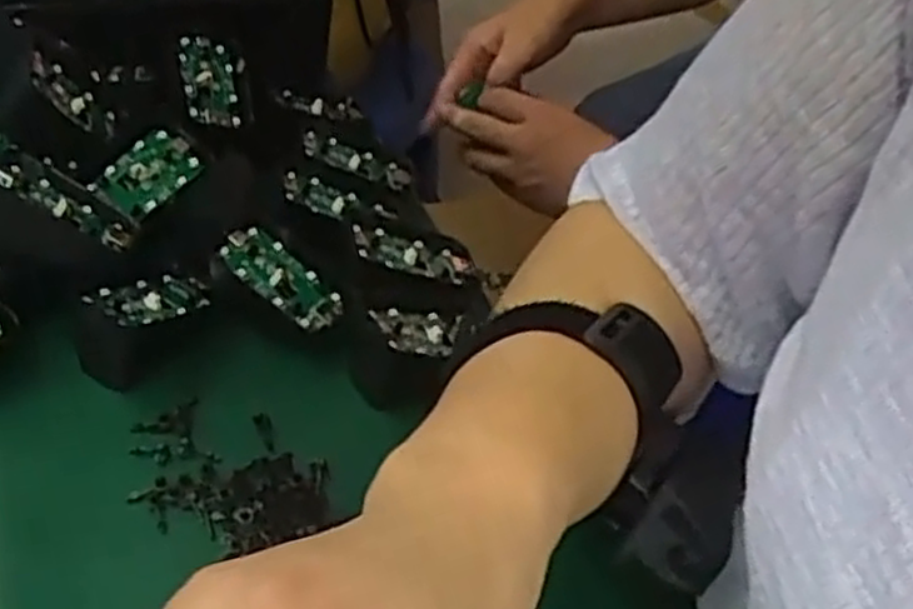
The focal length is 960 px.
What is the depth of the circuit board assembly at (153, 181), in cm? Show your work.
Edges: (111, 206), (189, 140)
Physical span ≈ 5.1 cm
Span in pixels = √((189 − 111)² + (206 − 140)²) = 102 px
Depth = focal length × physical span / span in pixels = 960 × 5.1 / 102 = 48.0 cm
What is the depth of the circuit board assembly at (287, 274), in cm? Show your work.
Edges: (226, 236), (336, 322)
Physical span ≈ 6.7 cm
Span in pixels = √((336 − 226)² + (322 − 236)²) = 140 px
Depth = focal length × physical span / span in pixels = 960 × 6.7 / 140 = 45.9 cm
